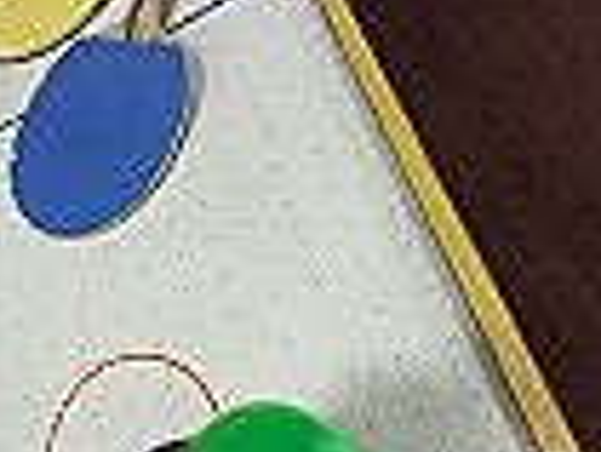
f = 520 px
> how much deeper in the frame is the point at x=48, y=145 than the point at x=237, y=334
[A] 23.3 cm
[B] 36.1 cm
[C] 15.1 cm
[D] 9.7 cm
D
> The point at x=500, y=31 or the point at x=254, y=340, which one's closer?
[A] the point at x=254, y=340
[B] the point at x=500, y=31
A
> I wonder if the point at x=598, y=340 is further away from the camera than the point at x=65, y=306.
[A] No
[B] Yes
B
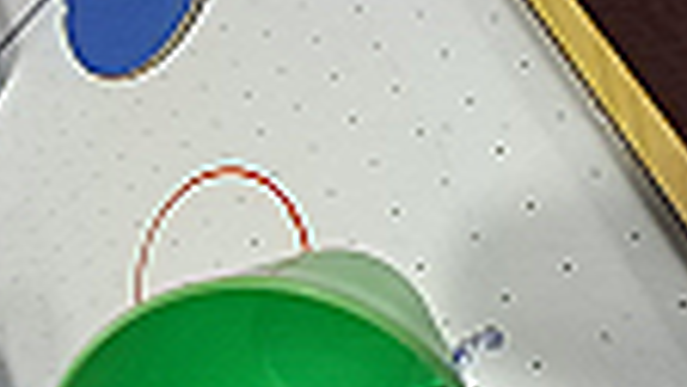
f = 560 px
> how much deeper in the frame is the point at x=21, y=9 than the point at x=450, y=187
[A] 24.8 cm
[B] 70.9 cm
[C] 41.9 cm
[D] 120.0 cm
A
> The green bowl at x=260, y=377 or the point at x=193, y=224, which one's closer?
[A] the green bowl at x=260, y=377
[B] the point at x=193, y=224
A
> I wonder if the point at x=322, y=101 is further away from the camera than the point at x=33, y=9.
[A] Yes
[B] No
B
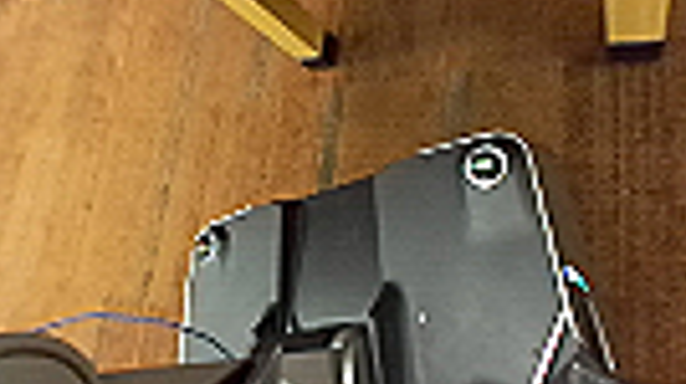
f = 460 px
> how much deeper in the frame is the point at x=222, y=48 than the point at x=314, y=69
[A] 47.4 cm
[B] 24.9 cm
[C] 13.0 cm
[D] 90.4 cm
B
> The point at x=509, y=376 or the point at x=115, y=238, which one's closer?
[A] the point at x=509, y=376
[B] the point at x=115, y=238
A
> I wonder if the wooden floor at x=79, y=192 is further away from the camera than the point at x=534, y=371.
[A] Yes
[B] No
A
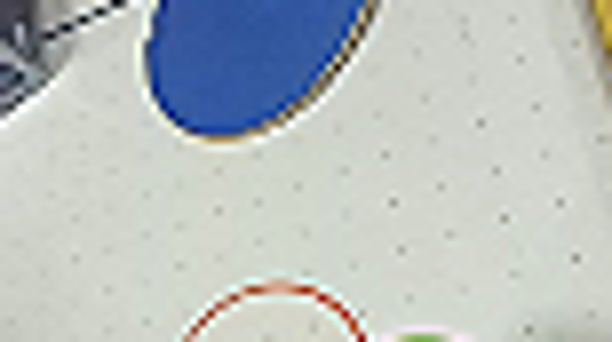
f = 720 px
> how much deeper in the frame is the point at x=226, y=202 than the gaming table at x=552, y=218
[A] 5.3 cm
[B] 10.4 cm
B
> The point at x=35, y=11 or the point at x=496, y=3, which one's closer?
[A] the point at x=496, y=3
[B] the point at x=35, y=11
A
